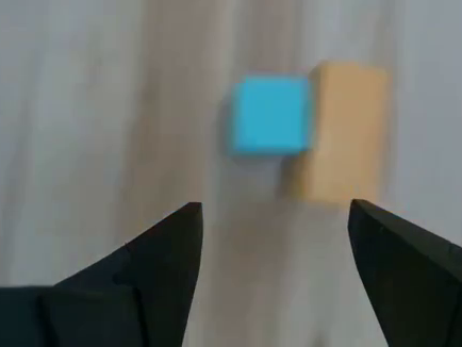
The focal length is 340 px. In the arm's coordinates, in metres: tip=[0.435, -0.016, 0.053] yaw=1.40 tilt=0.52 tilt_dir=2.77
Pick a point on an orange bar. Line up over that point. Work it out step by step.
Orange bar: at (340, 132)
Where the gripper would land: (252, 214)
Error right in the picture ~ 0.033 m
Error up in the picture ~ 0.035 m
Picture right, in the arm's axes = (cos(yaw), sin(yaw)) = (cos(1.40), sin(1.40)) = (0.170, 0.985)
Picture up, in the arm's axes = (-sin(yaw), cos(yaw)) = (-0.985, 0.170)
Move = error right * picture right + error up * picture up = 0.033 * (0.170, 0.985) + 0.035 * (-0.985, 0.170) = (-0.029, 0.038) m
Goal = tip + move = (0.435, -0.016) + (-0.029, 0.038) = (0.406, 0.022) m
Length of the move = sqrt((-0.029)**2 + 0.038**2) = 0.048 m
Lined up before the move (within 0.02 m)? 0.048 >= 0.02, so no
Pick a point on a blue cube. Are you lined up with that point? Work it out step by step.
Blue cube: at (269, 116)
Where the gripper would land: (252, 214)
Error right in the picture ~ 0.002 m
Error up in the picture ~ 0.040 m
Picture right, in the arm's axes = (cos(yaw), sin(yaw)) = (cos(1.40), sin(1.40)) = (0.170, 0.985)
Picture up, in the arm's axes = (-sin(yaw), cos(yaw)) = (-0.985, 0.170)
Move = error right * picture right + error up * picture up = 0.002 * (0.170, 0.985) + 0.040 * (-0.985, 0.170) = (-0.039, 0.009) m
Goal = tip + move = (0.435, -0.016) + (-0.039, 0.009) = (0.396, -0.007) m
Length of the move = sqrt((-0.039)**2 + 0.009**2) = 0.040 m
Lined up (within 0.02 m)? 0.040 >= 0.02, so no
